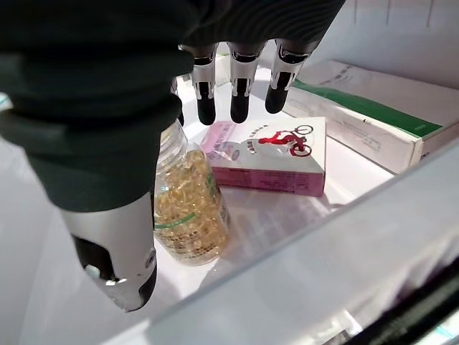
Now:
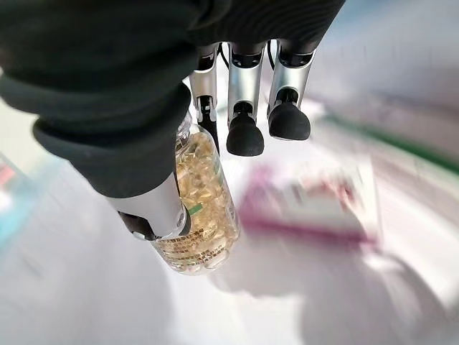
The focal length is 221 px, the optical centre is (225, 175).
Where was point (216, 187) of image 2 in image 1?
moved
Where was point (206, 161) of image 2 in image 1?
moved
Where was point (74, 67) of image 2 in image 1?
on the gripper
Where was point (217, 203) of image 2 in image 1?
moved
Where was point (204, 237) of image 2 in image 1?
moved
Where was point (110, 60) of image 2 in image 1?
on the gripper
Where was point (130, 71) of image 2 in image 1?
on the gripper
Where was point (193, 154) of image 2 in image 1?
moved
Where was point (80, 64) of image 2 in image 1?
on the gripper
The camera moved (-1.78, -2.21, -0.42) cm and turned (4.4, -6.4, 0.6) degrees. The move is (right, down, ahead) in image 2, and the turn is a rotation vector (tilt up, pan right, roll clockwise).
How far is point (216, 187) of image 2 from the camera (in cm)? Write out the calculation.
Match in image 1: it moved, so can't triangulate
Depth: about 10.6 cm
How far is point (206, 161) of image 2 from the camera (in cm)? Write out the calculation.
Match in image 1: it moved, so can't triangulate
Depth: about 9.8 cm
